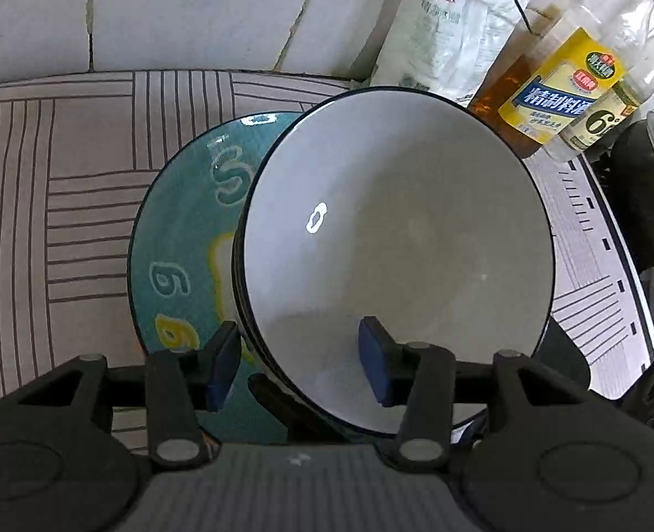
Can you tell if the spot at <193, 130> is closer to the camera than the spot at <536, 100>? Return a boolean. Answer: true
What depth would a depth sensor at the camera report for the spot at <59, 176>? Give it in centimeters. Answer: 20.7 cm
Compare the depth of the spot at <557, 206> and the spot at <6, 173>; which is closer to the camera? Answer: the spot at <6, 173>
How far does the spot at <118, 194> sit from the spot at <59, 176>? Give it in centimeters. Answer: 4.1 cm
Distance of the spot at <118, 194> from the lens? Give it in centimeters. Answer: 22.2 cm
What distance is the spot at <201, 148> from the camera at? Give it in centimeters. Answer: 20.4 cm
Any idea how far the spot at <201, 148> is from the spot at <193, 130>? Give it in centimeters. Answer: 6.6 cm
